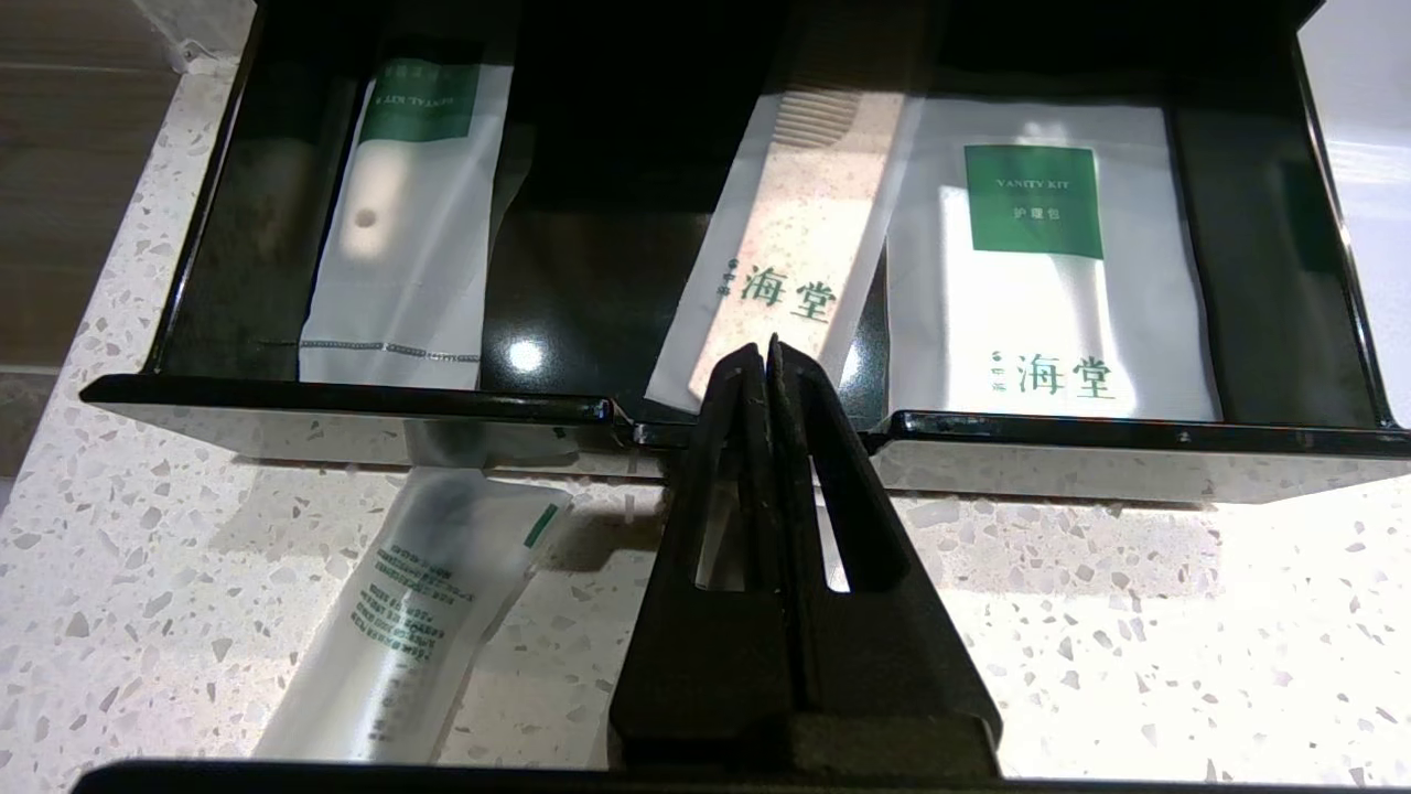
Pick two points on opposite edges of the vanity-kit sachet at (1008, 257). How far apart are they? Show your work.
Actual span: about 7.3 cm
Edge pixels: (889, 253), (1190, 264)
Span in pixels = sqrt((1190 - 889)^2 + (264 - 253)^2) = 301 px
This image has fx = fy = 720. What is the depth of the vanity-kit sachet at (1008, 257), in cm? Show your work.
Distance from the camera = focal length * actual span / span in pixels = 720 * 7.3 / 301 = 17.5 cm
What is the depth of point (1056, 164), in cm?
18.9
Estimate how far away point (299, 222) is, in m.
0.171
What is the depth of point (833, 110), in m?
0.195
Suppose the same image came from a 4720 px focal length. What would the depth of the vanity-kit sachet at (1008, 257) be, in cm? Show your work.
Distance from the camera = focal length * actual span / span in pixels = 4720 * 7.3 / 301 = 114.5 cm
